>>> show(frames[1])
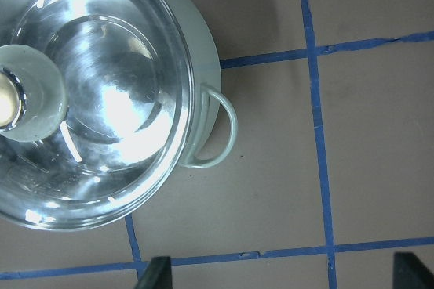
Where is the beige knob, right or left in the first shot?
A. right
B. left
B
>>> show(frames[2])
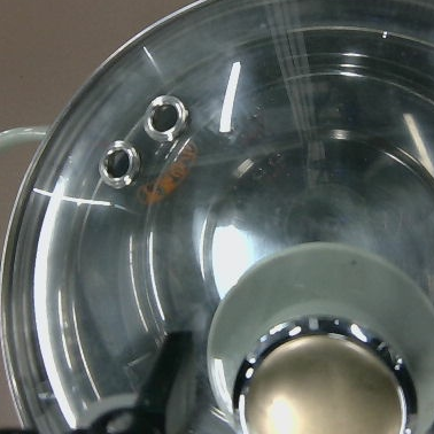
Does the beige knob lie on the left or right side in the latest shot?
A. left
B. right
B
